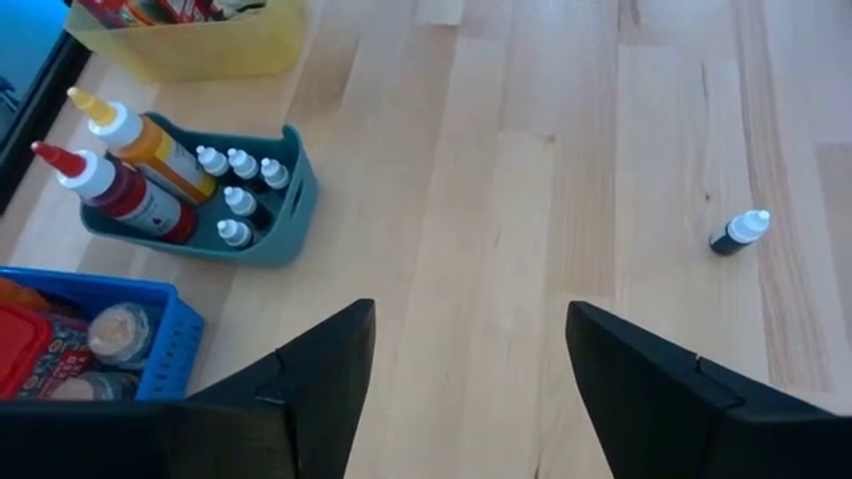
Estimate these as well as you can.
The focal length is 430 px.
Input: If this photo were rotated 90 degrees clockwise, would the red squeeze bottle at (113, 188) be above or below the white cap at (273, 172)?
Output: above
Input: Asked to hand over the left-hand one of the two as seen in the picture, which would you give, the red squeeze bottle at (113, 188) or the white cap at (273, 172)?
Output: the red squeeze bottle
